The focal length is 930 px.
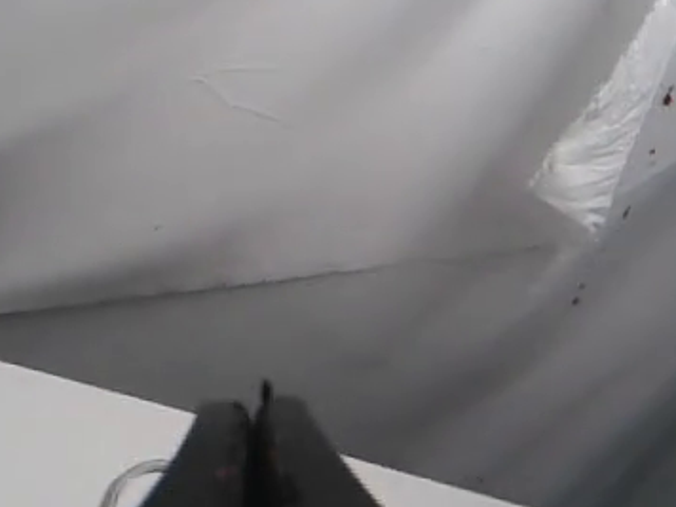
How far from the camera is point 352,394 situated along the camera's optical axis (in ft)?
3.85

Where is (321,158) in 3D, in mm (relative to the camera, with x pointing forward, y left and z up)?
(1013, 18, 103)

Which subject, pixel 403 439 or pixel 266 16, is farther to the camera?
pixel 403 439

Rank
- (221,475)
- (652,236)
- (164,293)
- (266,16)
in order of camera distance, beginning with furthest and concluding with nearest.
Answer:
(652,236)
(164,293)
(266,16)
(221,475)

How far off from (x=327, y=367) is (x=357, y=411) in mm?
81

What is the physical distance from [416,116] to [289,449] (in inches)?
37.19

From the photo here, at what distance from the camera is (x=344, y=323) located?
3.696 ft

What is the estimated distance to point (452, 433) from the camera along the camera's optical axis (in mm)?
1240

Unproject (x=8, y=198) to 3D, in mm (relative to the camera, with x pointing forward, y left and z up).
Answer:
(936, 339, 57)

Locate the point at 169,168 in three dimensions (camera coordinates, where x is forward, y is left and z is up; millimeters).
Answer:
(972, 177, 90)

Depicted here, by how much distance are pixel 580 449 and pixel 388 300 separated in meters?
0.36

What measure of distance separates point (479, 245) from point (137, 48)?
457 mm

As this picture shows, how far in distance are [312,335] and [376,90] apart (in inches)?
11.98

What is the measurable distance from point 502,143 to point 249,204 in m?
0.29

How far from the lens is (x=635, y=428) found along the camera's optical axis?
1.29 metres

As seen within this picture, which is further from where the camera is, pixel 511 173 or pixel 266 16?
pixel 511 173

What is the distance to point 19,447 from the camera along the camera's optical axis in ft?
1.93

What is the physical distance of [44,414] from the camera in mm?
645

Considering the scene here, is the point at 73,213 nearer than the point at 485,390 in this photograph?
Yes

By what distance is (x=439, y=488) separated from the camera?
84.8 cm

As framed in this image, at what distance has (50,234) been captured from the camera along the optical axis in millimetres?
964

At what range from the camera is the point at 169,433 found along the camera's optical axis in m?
0.70

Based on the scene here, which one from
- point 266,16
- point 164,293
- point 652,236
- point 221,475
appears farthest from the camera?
point 652,236
